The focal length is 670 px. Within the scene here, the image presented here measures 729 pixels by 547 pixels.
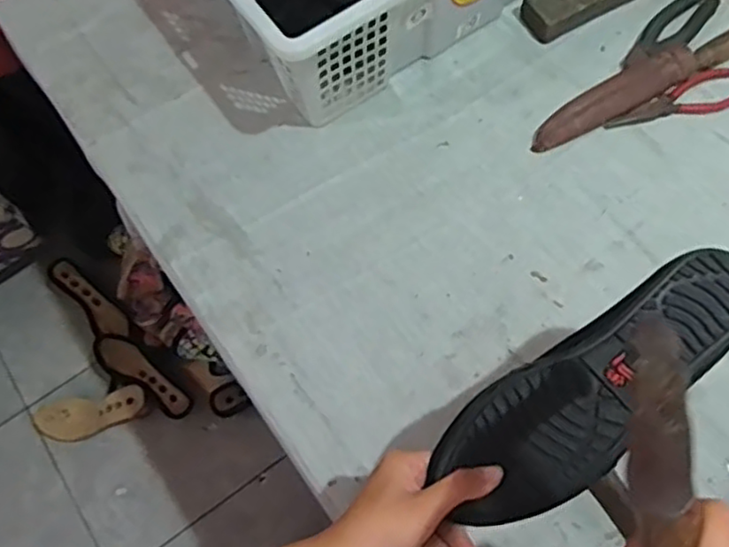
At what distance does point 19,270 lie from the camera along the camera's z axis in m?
1.491

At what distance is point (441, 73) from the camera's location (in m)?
0.760

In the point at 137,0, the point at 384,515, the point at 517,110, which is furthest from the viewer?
the point at 137,0

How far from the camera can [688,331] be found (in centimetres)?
42.1

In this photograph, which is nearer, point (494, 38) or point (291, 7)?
point (291, 7)

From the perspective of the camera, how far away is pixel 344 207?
0.691 m

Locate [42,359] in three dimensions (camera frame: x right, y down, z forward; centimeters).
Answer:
(-68.7, 18.4, 143.8)

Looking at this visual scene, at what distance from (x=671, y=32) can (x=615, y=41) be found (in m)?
0.061

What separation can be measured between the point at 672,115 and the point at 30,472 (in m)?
1.300

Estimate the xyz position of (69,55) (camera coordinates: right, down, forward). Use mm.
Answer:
(-342, -253, 780)

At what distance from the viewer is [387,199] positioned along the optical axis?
0.694 m

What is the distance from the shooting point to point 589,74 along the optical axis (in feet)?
2.441

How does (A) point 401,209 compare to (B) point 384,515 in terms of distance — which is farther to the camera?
(A) point 401,209

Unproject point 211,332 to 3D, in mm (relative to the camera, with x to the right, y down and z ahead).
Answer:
(-144, 55, 632)

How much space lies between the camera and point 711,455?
581mm

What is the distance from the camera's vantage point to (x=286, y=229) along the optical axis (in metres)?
0.683

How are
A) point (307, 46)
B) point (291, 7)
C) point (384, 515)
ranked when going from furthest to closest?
point (291, 7)
point (307, 46)
point (384, 515)

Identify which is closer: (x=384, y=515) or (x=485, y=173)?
(x=384, y=515)

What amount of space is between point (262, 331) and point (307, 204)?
0.146 metres

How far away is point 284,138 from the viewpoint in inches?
28.73

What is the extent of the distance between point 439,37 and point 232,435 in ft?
2.988

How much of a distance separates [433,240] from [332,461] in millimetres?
237

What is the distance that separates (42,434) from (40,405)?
2.62 inches
